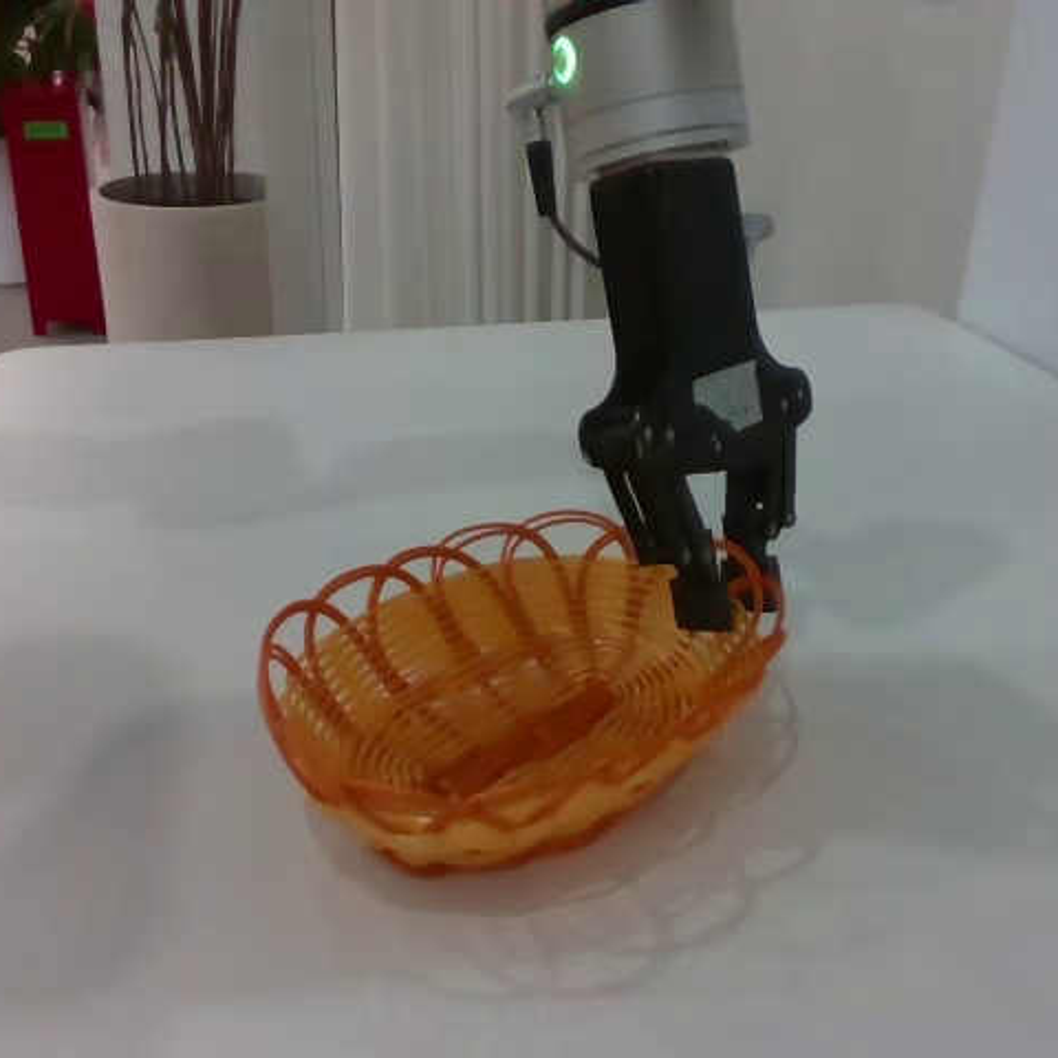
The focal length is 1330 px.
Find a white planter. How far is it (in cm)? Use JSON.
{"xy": [184, 270], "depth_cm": 242.5}
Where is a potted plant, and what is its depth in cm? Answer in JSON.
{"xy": [179, 225], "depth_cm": 237.8}
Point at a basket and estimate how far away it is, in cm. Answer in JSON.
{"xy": [477, 710], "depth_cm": 44.6}
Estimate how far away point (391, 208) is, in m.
1.366
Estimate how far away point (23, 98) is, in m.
2.747
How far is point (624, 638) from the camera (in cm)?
46.0
